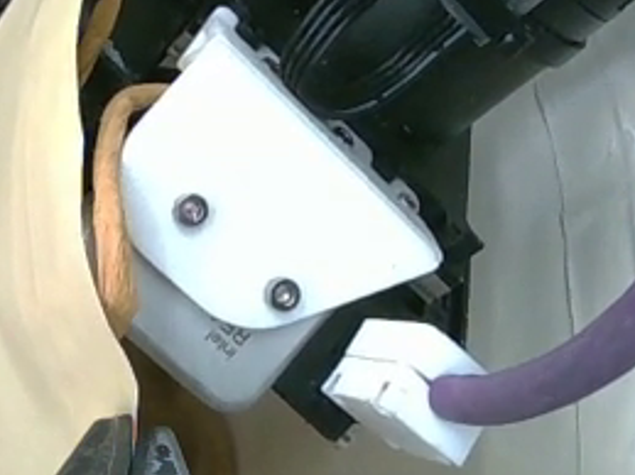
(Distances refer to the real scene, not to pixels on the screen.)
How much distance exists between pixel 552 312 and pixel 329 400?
0.387 feet

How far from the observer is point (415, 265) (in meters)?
0.157

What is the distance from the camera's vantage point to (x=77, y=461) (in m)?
0.119

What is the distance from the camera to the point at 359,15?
20.3cm

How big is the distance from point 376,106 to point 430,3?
23mm

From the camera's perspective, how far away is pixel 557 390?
4.72 inches

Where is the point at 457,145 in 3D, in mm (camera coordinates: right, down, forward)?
(32, -21, 235)

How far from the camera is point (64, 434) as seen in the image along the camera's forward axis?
15.3 cm

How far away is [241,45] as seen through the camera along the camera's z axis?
16.6cm

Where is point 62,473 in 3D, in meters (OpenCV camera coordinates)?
(-0.032, 0.029, 0.115)

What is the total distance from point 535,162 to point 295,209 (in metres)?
0.129

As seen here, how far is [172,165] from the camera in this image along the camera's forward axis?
14.6cm

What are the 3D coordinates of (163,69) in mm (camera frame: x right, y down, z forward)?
(-34, -36, 208)

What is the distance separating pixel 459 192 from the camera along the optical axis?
8.82 inches

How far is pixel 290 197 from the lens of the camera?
0.496ft
